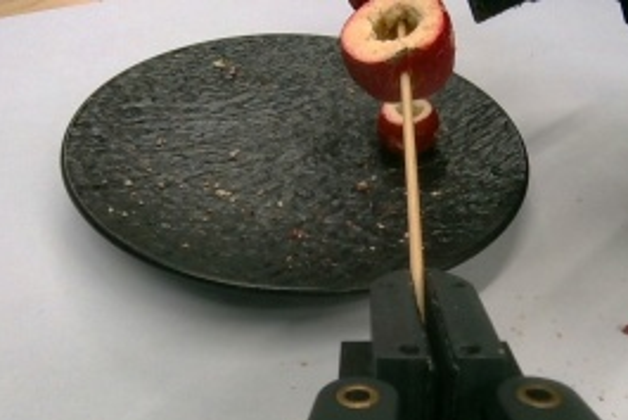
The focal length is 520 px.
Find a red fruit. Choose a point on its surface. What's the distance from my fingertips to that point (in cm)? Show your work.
Where the fingertips would meet: at (409, 319), depth ≈ 11.4 cm
Red fruit: at (380, 53), depth ≈ 17.8 cm
Forward = object depth − fingertip depth = 17.8 − 11.4 = 6.4 cm
Right of the fingertips ≈ -0.4 cm
Down from the fingertips ≈ -8.8 cm
Total distance = √(forward² + right² + down²) = √(6.4² + (-0.4)² + (-8.8)²) = 10.9 cm
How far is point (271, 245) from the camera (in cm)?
19.9
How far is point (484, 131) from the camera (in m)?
0.261
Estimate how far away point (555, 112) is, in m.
0.321
